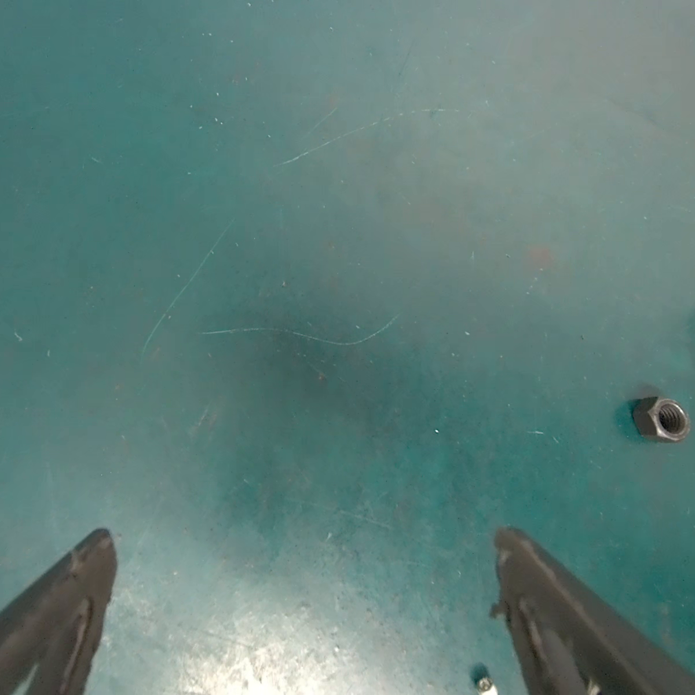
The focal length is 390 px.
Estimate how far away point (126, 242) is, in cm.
21.7
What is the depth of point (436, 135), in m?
0.252
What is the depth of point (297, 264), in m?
0.222
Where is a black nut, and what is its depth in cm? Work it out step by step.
Pixel: (663, 423)
Endpoints: (633, 419), (689, 419)
Span in the image = 689 - 633 = 56 px
Physical span ~ 2.8 cm
Distance = focal length * physical span / span in the image = 390 * 2.8 / 56 = 19.5 cm
